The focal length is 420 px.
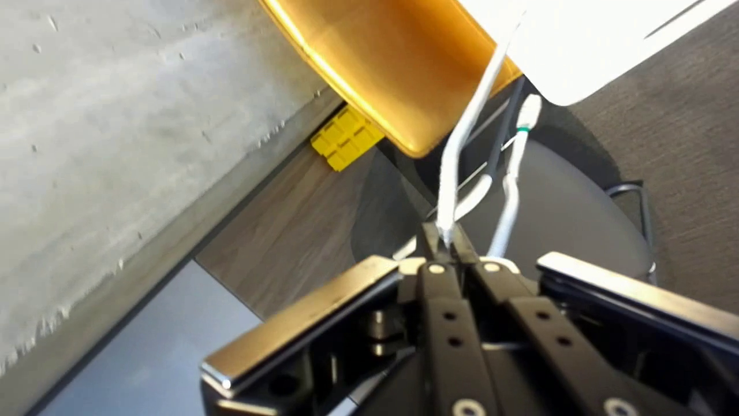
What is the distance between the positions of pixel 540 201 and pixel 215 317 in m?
0.89

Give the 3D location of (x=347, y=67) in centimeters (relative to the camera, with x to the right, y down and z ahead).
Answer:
(-2.4, -16.1, 48.2)

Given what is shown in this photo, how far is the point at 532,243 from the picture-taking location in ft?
3.88

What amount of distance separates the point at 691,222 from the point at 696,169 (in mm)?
218

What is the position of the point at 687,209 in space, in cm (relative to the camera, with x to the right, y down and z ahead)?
(107.9, 0.4, 143.4)

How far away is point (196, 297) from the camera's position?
1.08m

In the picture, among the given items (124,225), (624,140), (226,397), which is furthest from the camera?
(624,140)

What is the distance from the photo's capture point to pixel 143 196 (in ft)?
1.29

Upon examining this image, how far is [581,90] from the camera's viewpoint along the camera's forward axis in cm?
48.0

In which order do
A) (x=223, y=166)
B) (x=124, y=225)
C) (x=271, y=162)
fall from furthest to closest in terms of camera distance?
(x=271, y=162) → (x=223, y=166) → (x=124, y=225)

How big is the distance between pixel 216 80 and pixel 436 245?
1.432 feet

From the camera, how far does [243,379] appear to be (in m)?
0.08

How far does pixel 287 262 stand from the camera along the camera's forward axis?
127.3cm

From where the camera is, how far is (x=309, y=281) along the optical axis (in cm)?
128.5

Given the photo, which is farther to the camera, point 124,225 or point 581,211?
point 581,211

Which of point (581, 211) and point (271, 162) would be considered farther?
point (581, 211)

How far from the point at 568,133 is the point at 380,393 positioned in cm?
154.7

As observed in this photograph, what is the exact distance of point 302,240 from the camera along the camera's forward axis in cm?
134.0

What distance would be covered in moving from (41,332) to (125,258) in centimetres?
7.8

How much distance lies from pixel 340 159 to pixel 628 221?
889mm

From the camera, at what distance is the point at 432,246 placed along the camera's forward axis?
0.15 meters

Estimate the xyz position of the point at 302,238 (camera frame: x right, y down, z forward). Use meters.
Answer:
(-0.210, 0.096, 1.345)

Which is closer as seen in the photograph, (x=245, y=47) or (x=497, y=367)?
(x=497, y=367)
